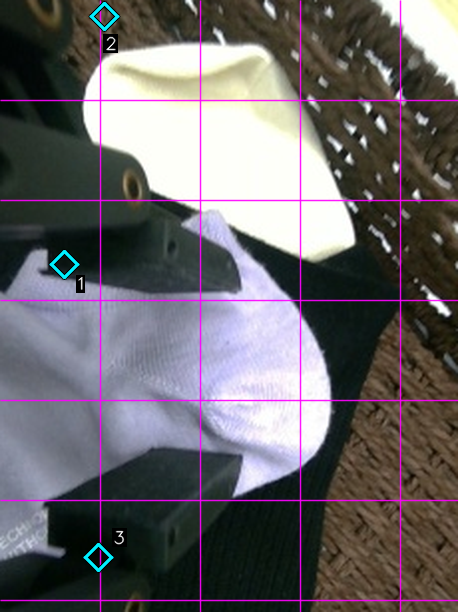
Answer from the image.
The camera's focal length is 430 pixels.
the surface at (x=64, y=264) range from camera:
7 cm
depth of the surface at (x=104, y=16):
16 cm
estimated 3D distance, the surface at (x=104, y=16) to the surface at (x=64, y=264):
14 cm
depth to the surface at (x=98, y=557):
7 cm
